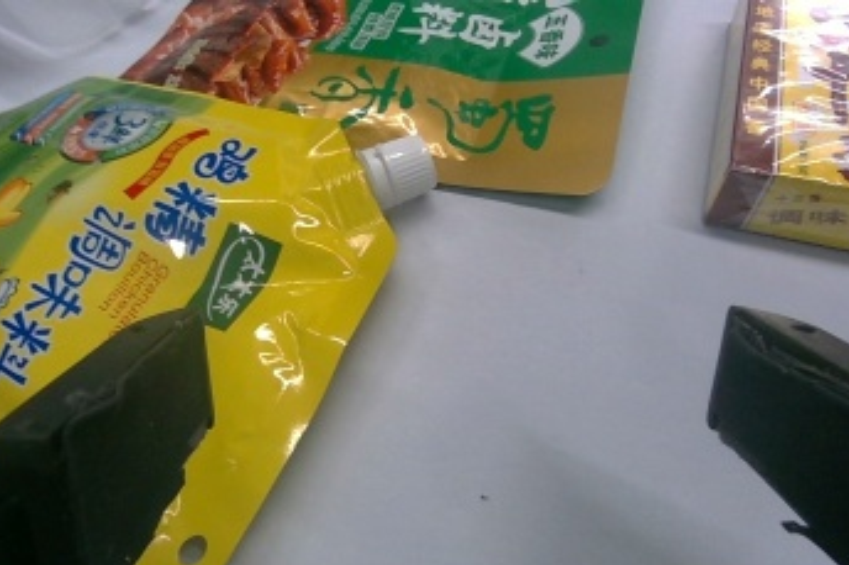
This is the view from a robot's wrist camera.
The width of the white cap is 0.8in.
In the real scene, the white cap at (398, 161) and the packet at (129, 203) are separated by 3.5in, point to point.
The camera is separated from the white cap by 6.8in.
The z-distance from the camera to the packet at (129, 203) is 6.8in.
